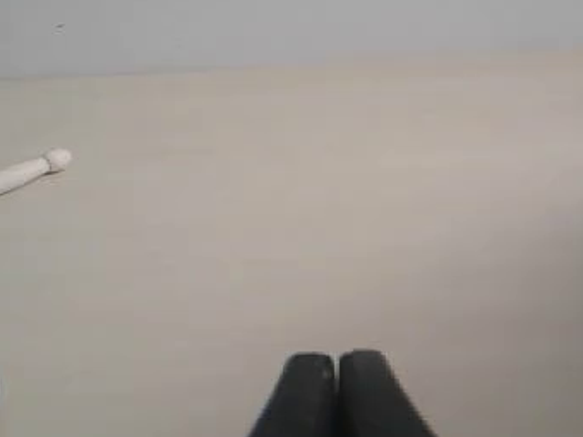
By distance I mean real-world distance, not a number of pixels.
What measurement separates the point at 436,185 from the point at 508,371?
6.57 inches

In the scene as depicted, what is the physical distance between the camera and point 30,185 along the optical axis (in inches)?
21.47

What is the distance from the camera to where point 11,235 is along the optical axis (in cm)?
49.6

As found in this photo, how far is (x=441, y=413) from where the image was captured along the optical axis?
368mm

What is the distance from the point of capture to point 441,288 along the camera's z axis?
0.44 metres

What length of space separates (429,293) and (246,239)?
0.367 ft

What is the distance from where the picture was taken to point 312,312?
428 millimetres

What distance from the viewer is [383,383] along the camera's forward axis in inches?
4.18

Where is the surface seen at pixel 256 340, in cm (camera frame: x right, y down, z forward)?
(-1.7, 5.9, 41.2)

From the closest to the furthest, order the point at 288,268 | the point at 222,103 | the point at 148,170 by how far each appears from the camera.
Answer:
the point at 288,268 → the point at 148,170 → the point at 222,103

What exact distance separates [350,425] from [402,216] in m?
0.41

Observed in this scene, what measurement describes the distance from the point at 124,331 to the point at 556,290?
22.0 centimetres

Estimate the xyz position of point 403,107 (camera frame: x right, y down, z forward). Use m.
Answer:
(0.084, -0.083, 0.625)

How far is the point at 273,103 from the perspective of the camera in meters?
0.64

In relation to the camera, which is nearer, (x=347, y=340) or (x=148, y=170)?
(x=347, y=340)

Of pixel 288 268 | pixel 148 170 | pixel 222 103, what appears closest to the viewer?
pixel 288 268

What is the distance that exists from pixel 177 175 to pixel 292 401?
45.7 cm

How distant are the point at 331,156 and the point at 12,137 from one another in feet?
0.74

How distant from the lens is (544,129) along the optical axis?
23.24 inches

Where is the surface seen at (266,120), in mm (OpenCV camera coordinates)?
(-18, -71, 613)

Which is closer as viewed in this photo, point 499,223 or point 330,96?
point 499,223

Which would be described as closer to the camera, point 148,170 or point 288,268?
point 288,268

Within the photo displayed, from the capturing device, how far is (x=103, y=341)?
1.367 ft
